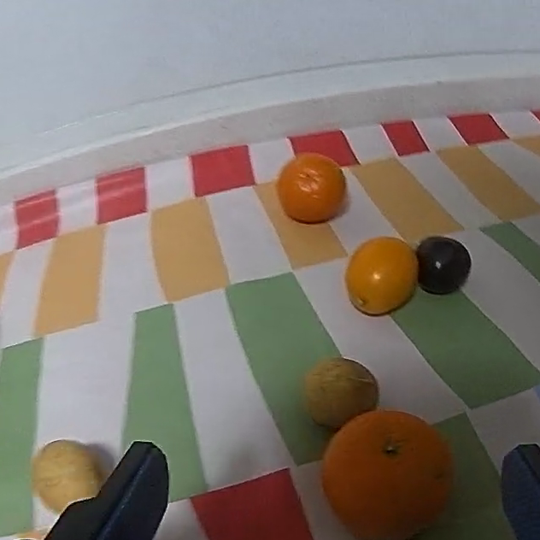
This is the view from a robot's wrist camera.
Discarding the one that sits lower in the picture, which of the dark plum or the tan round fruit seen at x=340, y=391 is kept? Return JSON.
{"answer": "the dark plum"}
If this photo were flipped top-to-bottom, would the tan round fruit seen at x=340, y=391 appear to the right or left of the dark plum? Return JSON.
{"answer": "left"}
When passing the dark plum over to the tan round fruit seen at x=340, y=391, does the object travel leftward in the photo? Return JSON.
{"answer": "yes"}
